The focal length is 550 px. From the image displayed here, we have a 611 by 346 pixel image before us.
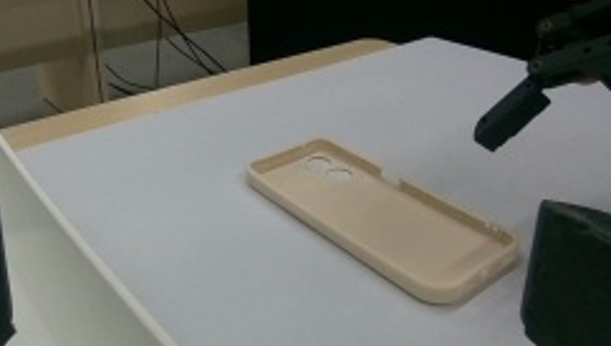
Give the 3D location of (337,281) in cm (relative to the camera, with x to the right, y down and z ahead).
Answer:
(1.6, 5.9, 30.1)

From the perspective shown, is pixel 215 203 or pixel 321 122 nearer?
pixel 215 203

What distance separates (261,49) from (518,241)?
4.167 ft

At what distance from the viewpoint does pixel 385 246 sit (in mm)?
331

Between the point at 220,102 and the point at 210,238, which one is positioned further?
the point at 220,102

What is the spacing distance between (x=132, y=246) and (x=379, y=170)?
18.3 cm

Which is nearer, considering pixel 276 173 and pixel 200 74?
pixel 276 173

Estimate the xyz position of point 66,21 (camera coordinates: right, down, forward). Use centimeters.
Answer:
(-68.9, -44.1, 150.4)

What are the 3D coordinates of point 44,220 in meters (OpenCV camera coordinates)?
(-0.094, 0.017, 0.186)

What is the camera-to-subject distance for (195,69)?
2145 millimetres

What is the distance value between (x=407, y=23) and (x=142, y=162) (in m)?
1.025

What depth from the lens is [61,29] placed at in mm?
1501

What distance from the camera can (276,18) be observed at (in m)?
1.483

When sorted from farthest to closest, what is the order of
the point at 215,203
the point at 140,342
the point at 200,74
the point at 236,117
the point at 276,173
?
the point at 200,74 > the point at 236,117 > the point at 276,173 > the point at 215,203 > the point at 140,342

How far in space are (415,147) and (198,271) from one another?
22.2 centimetres

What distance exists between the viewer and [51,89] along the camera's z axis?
1.895 metres

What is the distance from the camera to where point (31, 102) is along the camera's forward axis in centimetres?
197.6

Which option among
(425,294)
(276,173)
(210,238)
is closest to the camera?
(425,294)

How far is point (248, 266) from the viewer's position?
0.304m

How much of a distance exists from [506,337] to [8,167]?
0.240m

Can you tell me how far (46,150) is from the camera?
40.7 centimetres

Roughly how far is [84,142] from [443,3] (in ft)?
3.185

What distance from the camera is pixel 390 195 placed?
1.255 feet
